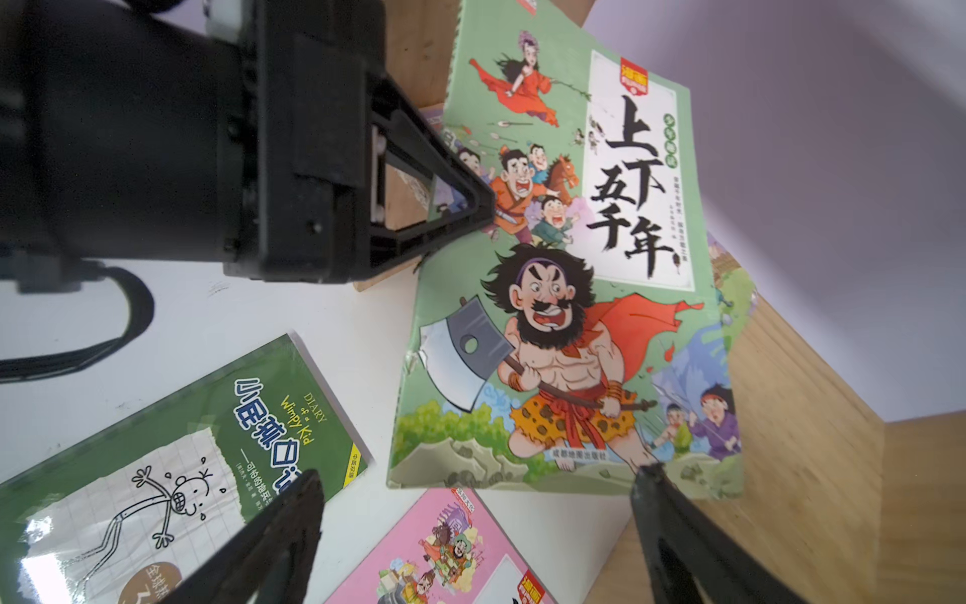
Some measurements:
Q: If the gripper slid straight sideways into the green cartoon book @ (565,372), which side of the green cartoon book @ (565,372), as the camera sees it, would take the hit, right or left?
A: Left
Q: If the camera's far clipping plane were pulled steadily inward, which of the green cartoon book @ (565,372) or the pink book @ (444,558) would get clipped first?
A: The pink book
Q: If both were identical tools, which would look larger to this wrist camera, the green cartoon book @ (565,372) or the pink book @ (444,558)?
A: The green cartoon book
